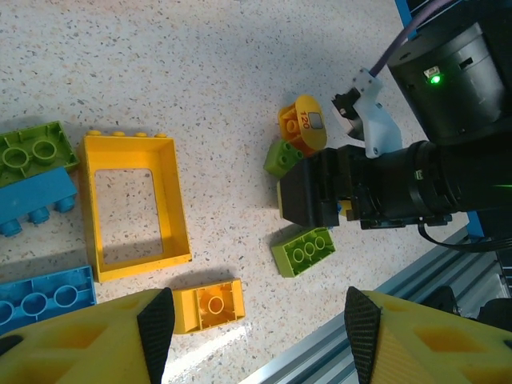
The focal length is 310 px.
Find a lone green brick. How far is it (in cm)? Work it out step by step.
Pixel: (304, 250)
Endpoints: (295, 235), (311, 266)
Size in pixels = sqrt((311 - 295)**2 + (266 - 235)**2) = 35 px
True size ~ 3.4 cm
Depth = focal length * true size / size in pixels = 310 * 3.4 / 35 = 30.1 cm
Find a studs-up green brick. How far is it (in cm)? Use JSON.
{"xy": [32, 152], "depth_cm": 19.7}
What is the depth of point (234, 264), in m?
0.282
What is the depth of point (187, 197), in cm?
27.1
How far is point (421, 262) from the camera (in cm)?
45.1
